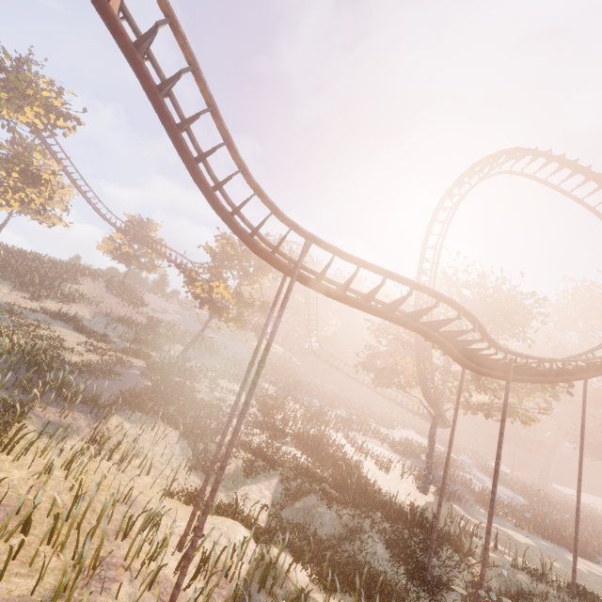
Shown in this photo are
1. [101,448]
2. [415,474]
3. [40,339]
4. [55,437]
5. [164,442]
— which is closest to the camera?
[55,437]

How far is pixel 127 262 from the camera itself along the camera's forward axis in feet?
147

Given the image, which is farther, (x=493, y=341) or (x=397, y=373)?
(x=397, y=373)

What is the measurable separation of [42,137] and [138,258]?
16.9 meters

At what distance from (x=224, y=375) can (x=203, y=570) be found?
83.0 feet

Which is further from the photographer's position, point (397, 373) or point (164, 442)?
point (397, 373)

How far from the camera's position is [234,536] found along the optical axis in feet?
32.7

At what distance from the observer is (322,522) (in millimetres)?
13648

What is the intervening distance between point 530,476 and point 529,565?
72596 mm

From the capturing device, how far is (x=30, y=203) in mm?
27250

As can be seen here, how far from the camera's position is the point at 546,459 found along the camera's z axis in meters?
56.2

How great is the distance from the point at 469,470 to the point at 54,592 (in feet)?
155

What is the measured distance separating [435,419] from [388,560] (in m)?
16.2

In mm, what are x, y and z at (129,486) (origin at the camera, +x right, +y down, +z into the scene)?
(-5792, 6268, 10156)

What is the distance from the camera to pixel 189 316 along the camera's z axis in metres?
57.9

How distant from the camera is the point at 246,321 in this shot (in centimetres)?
2923

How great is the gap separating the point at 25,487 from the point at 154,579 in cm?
471

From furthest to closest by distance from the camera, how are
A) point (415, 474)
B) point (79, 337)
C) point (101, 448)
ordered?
1. point (415, 474)
2. point (79, 337)
3. point (101, 448)

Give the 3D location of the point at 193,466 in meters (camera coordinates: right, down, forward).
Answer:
(-5.29, 8.12, 14.80)

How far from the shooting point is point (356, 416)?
145 feet

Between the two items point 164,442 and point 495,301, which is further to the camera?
point 495,301

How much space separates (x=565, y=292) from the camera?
59656 millimetres

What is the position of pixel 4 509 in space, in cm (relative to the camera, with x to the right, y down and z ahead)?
(-718, 504, 728)
